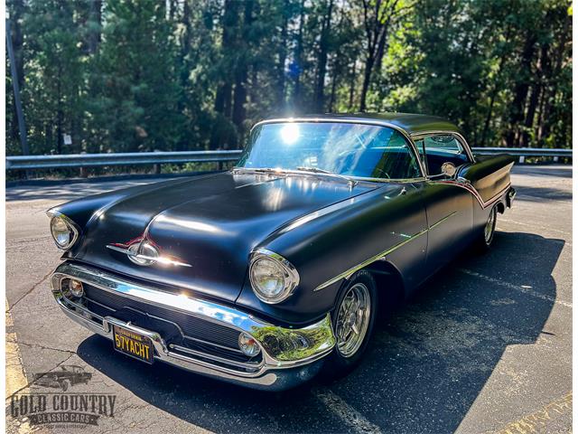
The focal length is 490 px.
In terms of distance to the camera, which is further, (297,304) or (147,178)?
(147,178)

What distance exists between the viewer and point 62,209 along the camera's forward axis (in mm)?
3359

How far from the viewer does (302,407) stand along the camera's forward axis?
2.71m

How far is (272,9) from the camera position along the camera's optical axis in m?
26.5

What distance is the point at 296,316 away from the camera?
2533mm

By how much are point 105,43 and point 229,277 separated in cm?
1882

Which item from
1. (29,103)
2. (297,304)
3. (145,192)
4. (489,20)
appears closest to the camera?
(297,304)

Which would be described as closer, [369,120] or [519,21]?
[369,120]

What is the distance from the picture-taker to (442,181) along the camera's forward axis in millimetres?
4254

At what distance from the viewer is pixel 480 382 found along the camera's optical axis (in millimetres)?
2984

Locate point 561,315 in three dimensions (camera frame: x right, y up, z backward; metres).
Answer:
(2.23, -0.80, -4.02)

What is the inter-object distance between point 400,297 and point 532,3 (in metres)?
22.2

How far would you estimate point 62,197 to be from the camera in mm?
8578

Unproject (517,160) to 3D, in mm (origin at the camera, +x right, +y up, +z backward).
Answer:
(8313, 2049, -17859)

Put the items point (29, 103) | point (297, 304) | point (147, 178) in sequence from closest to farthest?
point (297, 304) < point (147, 178) < point (29, 103)

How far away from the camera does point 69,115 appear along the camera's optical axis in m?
18.2

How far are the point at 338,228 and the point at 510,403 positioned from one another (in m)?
1.38

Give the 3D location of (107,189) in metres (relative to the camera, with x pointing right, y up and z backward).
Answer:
(-3.48, 0.53, -9.45)

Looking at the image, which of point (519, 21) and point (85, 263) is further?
point (519, 21)

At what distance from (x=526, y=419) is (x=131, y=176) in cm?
1036

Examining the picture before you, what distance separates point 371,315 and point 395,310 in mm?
855

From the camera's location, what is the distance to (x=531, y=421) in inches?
103

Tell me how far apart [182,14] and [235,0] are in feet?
27.2
